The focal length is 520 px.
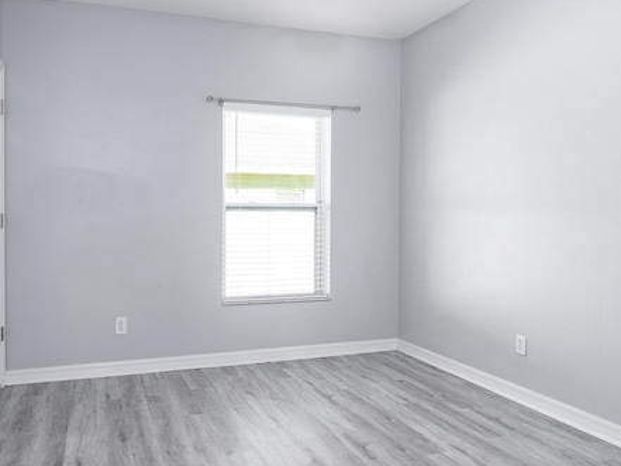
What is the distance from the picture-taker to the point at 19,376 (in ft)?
10.9

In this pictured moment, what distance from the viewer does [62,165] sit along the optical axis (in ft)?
11.2

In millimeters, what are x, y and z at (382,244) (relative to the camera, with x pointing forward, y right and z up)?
(4413, 596, -93)

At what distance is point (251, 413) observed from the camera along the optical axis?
116 inches

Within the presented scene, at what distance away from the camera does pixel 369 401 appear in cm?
319

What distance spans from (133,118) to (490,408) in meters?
2.99

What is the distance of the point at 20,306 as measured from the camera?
10.9 feet

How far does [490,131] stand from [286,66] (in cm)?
159

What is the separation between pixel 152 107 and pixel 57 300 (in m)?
1.51

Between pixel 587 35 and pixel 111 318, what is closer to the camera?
pixel 587 35

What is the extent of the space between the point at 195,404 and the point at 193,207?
1424 millimetres

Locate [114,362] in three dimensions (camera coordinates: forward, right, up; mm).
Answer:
(3562, -1383, -914)

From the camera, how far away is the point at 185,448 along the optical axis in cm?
247

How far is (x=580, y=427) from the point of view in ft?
9.46

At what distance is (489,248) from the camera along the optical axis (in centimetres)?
352

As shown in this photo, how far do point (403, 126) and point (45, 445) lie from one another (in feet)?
11.3

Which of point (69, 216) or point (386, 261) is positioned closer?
point (69, 216)

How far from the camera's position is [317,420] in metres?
2.89

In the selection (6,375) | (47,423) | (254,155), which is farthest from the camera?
(254,155)

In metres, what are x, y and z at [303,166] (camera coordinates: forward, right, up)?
(4.18, -0.06, 0.53)

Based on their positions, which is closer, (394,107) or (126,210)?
(126,210)

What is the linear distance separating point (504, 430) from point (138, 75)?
321 cm

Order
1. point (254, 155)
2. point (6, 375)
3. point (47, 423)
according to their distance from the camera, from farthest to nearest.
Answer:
1. point (254, 155)
2. point (6, 375)
3. point (47, 423)
